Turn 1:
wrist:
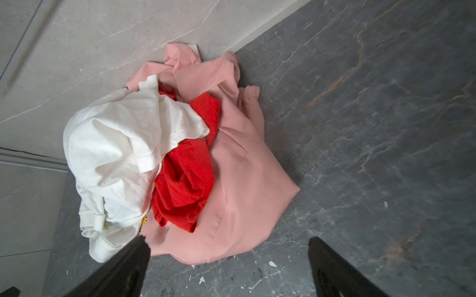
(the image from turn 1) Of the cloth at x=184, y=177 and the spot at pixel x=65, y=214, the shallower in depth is the cloth at x=184, y=177.
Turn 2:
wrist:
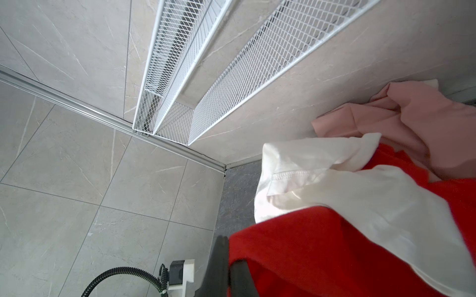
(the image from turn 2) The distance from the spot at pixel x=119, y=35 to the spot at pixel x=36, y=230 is 23.1 inches.
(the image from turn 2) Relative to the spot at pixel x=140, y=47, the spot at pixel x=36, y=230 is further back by 6.1 inches.
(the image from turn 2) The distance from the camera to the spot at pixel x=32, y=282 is 18.4 inches.
